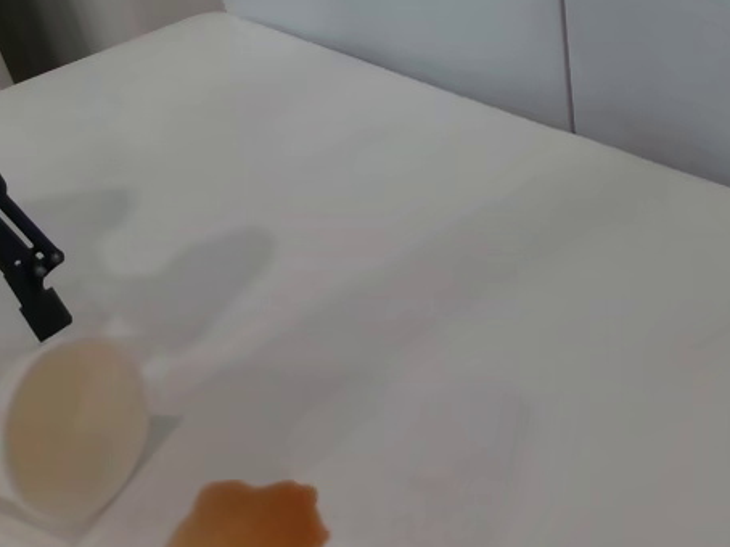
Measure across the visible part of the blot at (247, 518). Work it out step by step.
True size ≈ 5.4 cm
Edge pixels: (184, 518), (320, 518)
Size in the image = 320 - 184 = 136 px
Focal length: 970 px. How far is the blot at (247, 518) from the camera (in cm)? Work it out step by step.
Distance from the camera = focal length × true size / size in the image = 970 × 5.4 / 136 = 38.5 cm
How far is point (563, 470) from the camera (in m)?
0.37
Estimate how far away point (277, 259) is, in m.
0.53
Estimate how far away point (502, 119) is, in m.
0.63
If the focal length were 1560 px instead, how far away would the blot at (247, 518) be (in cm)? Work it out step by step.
Distance from the camera = focal length × true size / size in the image = 1560 × 5.4 / 136 = 61.9 cm
